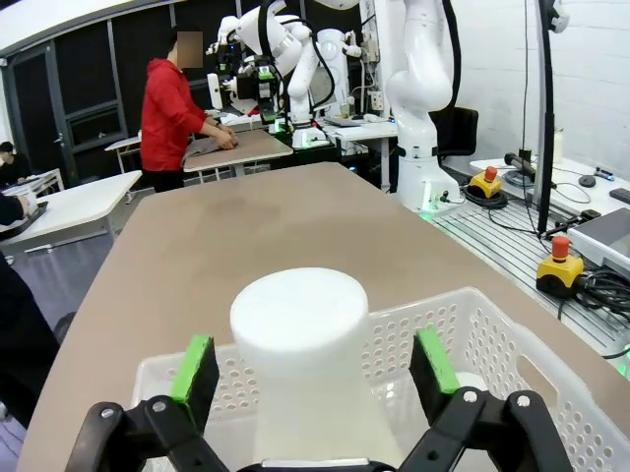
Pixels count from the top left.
Work out which of pixel 376,70 and pixel 51,306 is closer to the camera.
Answer: Pixel 51,306
What is the distance between the camera and pixel 399,423, in m?
Answer: 0.25 meters
Give an estimate of the distance between pixel 485,41 and pixel 10,275. Give it in m.
Answer: 3.75 meters
If I'm looking through this camera, how far away is pixel 121,128, in m?
Answer: 3.90 meters
At what distance from the camera does pixel 469,96 appear, in m?
Answer: 3.19 meters
Tell me which of pixel 10,275 and pixel 485,41 sits nearer to the lens.
Answer: Pixel 10,275
dist pixel 376,70 to pixel 121,128, in m?
Answer: 3.61 meters
